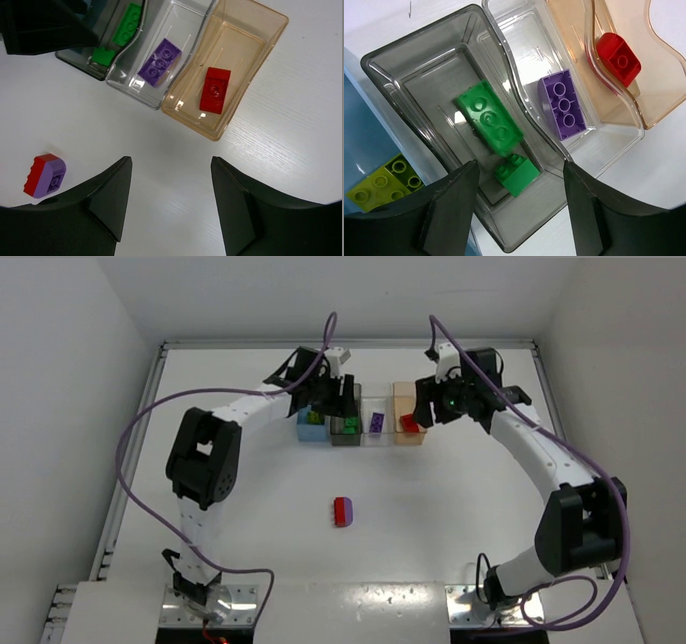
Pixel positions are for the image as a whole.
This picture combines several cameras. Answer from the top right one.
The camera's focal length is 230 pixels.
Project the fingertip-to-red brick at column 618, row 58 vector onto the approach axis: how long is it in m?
Approximately 0.136 metres
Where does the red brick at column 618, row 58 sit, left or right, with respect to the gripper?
Right
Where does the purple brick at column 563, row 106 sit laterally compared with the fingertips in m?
Right 0.040 metres
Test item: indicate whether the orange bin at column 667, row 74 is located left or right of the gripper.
Right
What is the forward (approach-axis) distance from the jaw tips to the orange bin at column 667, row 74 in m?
Approximately 0.124 metres
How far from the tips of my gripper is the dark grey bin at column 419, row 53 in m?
Approximately 0.116 metres
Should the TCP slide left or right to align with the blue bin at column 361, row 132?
Left
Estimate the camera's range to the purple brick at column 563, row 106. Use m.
Approximately 0.225 metres
